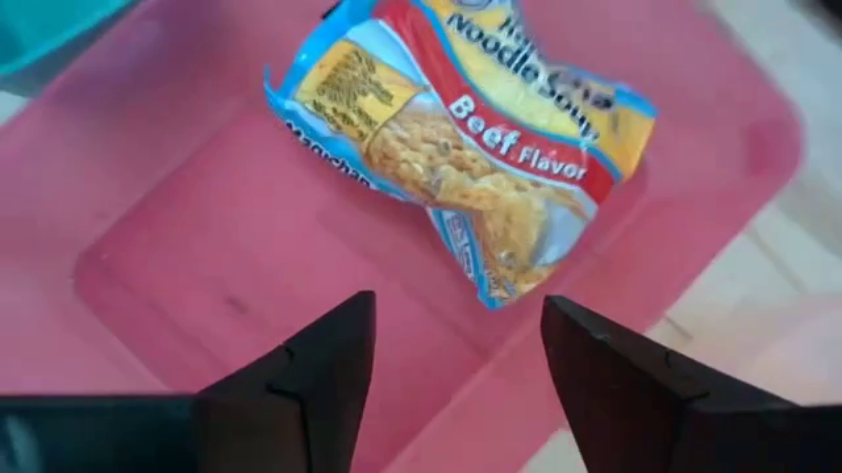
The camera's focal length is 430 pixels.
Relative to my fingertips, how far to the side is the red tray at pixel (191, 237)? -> left: 11.7 centimeters
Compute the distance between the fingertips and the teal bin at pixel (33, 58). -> about 15.8 centimeters
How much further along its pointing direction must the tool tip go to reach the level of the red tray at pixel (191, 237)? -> about 8.9 centimeters
